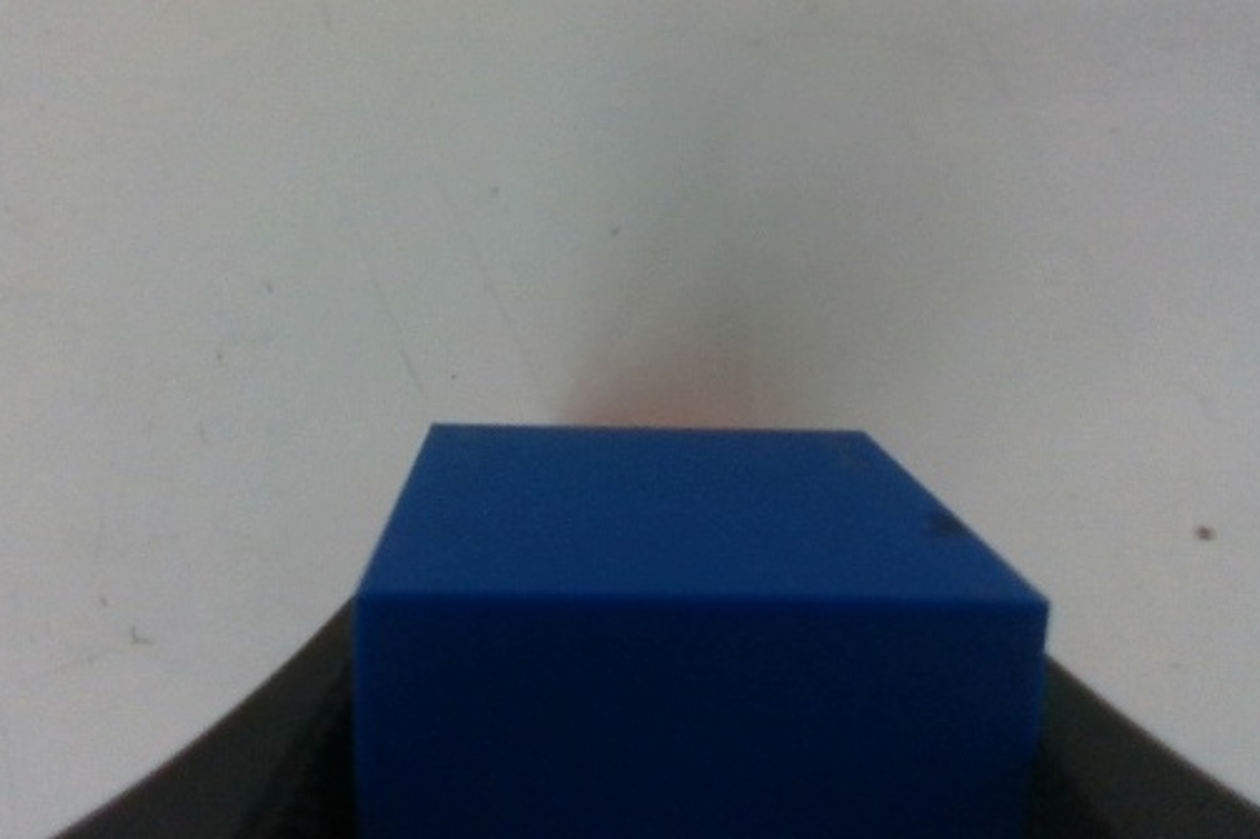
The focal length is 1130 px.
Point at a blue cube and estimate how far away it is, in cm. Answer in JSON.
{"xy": [700, 637], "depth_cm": 11.6}
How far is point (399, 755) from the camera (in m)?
0.106
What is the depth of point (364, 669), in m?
0.102
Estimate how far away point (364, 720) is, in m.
0.103
